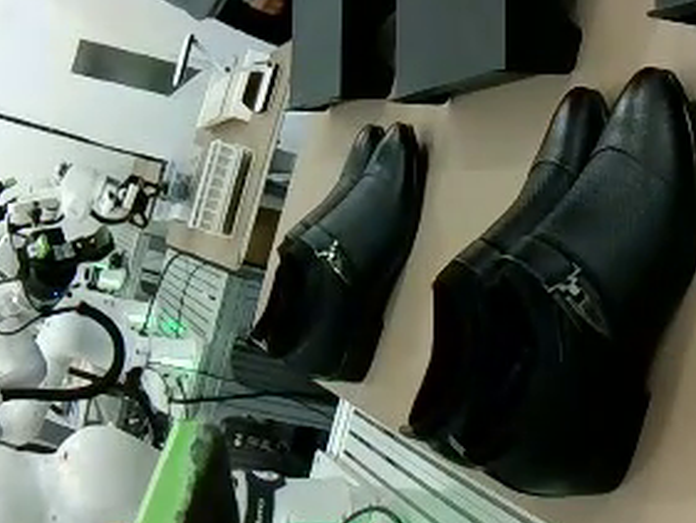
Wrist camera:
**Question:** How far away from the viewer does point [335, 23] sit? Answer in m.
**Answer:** 1.05 m

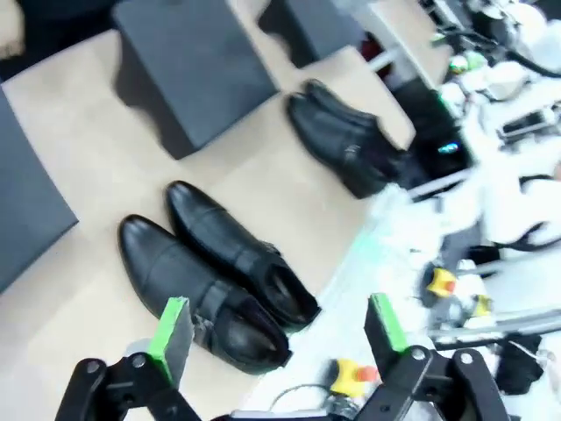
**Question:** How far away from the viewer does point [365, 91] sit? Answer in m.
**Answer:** 0.82 m

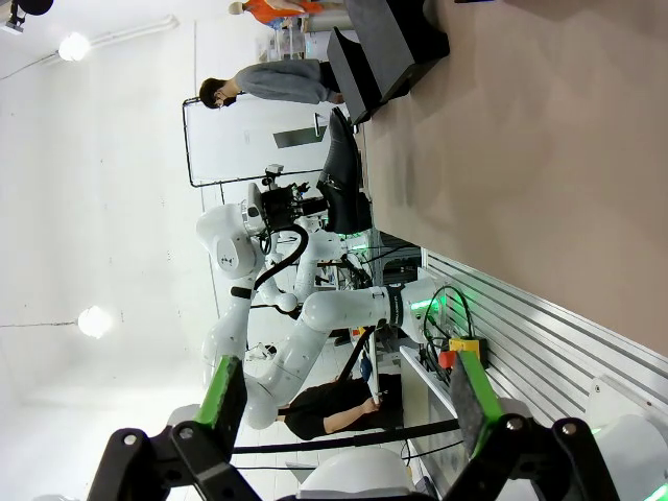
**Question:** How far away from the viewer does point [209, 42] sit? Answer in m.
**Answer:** 4.75 m

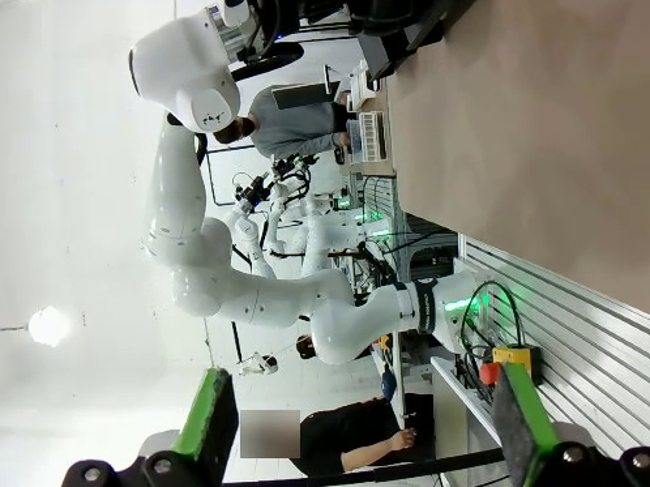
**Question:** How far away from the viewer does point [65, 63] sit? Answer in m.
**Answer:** 4.57 m

